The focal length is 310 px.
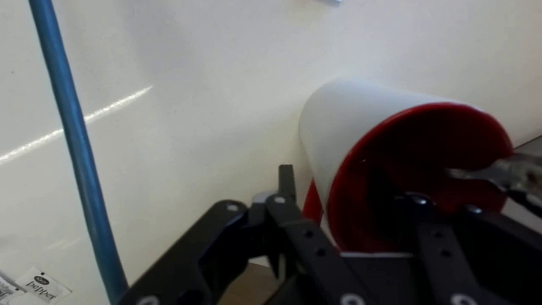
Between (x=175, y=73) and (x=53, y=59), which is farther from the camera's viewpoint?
(x=175, y=73)

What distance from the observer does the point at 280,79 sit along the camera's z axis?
0.224 m

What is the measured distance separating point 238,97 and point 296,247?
155 mm

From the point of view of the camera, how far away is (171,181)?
24.7 cm

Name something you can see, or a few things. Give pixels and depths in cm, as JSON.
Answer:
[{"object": "cup", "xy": [352, 109], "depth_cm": 15.7}]

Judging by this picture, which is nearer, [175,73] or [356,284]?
[356,284]

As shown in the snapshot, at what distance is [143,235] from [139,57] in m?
0.148

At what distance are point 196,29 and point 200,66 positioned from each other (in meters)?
0.024

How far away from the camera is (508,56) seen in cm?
23.6

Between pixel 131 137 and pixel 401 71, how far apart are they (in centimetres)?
20.6

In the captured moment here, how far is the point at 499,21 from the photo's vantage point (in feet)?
0.735

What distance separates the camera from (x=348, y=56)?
0.730 ft

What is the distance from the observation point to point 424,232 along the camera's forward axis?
0.097m

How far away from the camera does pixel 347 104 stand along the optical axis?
0.550ft

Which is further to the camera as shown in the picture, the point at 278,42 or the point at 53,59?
the point at 278,42

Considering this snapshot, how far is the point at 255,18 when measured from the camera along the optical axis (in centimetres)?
20.6

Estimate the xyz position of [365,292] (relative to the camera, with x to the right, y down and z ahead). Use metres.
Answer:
(0.021, 0.032, 0.072)

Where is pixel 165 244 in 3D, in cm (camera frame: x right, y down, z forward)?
(-9.4, 7.9, 27.1)
